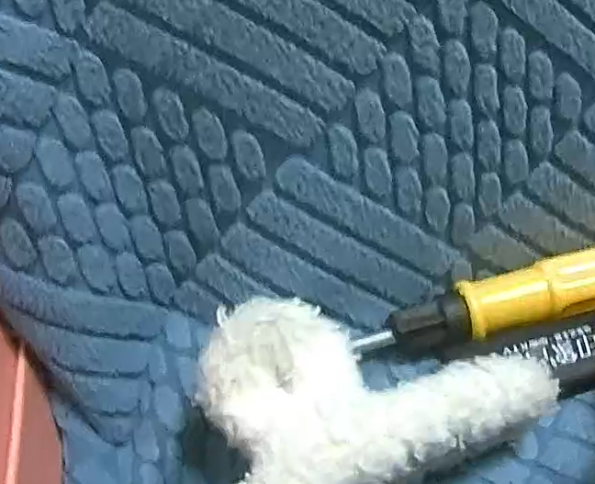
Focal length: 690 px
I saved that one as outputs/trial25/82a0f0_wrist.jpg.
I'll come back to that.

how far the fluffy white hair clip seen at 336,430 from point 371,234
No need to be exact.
In the real scene, the fluffy white hair clip seen at 336,430 and point 371,234 are separated by 0.06 m, point to point.
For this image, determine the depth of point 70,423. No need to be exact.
Point 70,423 has a depth from the camera of 0.19 m.
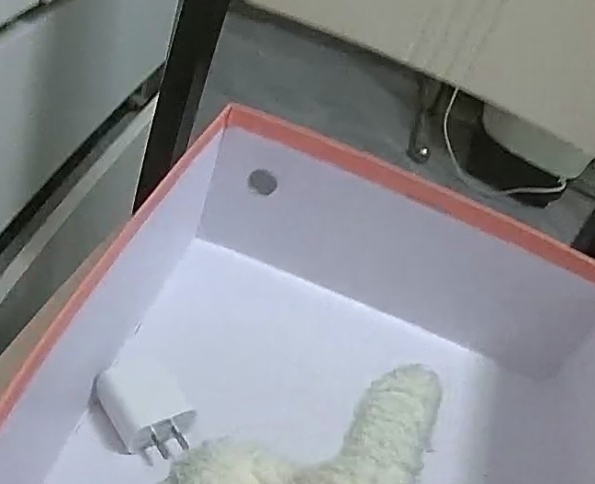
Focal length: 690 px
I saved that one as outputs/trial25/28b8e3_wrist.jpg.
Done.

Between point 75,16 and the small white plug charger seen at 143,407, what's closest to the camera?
Between point 75,16 and the small white plug charger seen at 143,407, the one that comes first in depth is the small white plug charger seen at 143,407.
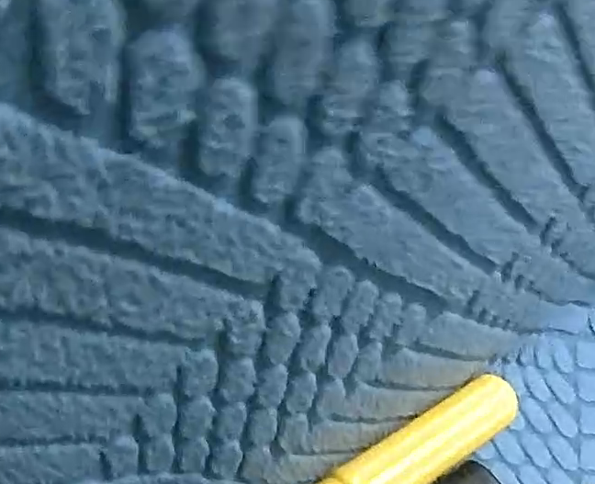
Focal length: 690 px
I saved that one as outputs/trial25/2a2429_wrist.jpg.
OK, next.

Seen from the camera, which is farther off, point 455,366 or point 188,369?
Depth comparison of point 455,366 and point 188,369: the farther is point 455,366.
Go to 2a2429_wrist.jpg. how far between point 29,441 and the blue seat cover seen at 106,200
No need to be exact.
The vector from point 29,441 to the blue seat cover seen at 106,200 has a length of 0.04 m.
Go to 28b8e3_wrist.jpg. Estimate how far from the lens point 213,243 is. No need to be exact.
In camera coordinates, point 213,243 has a depth of 0.52 m.
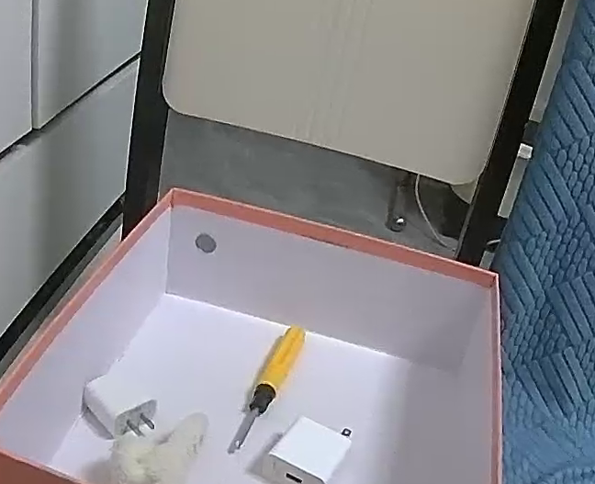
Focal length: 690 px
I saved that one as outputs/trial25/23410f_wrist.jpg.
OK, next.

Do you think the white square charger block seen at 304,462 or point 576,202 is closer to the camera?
Of the white square charger block seen at 304,462 and point 576,202, the lower depth value goes to the white square charger block seen at 304,462.
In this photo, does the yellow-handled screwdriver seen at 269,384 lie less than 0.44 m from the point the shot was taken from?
No
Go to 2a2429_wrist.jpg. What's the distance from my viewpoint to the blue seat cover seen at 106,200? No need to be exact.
The blue seat cover seen at 106,200 appears at a camera distance of 0.07 m.
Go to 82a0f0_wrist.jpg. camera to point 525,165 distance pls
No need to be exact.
Point 525,165 sits 0.19 m from the camera.
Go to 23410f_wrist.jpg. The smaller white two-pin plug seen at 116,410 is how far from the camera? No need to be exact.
In camera coordinates, the smaller white two-pin plug seen at 116,410 has a depth of 0.50 m.
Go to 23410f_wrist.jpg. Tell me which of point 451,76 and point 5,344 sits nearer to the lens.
Of point 451,76 and point 5,344, the shallower in depth is point 451,76.
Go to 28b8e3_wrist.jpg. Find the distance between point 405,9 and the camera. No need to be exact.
The picture puts point 405,9 at a depth of 0.43 m.
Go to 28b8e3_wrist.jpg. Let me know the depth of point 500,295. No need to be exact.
The distance from the camera to point 500,295 is 0.48 m.
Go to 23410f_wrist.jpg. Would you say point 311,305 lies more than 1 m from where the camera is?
No
